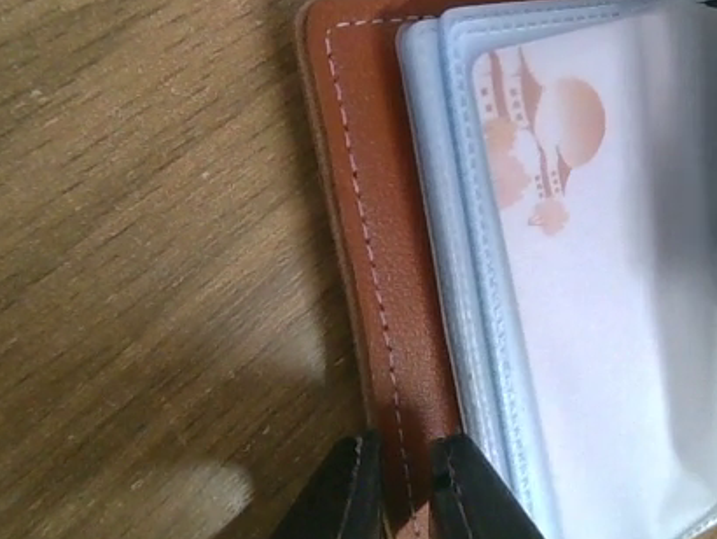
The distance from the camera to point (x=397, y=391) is 9.6 cm.
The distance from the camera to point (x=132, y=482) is 8.5 cm.
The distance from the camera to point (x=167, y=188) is 8.3 cm.
